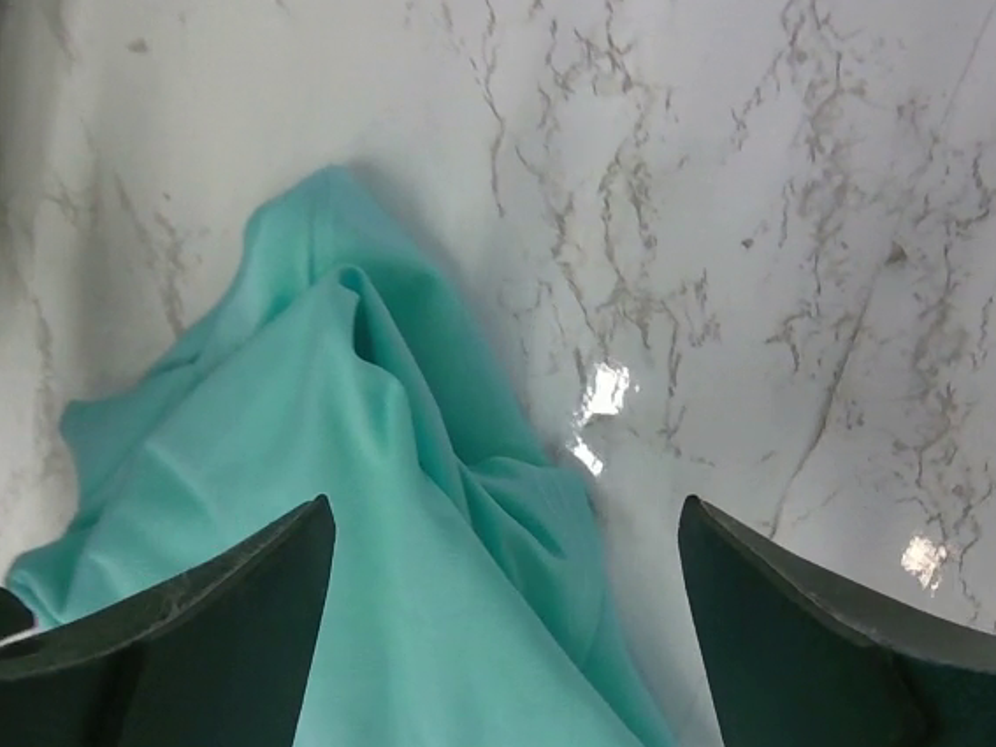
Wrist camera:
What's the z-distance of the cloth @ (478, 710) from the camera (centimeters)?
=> The camera is 19.1 centimetres from the cloth @ (478, 710).
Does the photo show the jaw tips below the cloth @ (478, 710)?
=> No.
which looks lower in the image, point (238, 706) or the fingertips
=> In the image, point (238, 706) appears lower than the fingertips.
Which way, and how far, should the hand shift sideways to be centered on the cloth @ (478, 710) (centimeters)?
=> 0.8 centimetres left to line up with the cloth @ (478, 710).
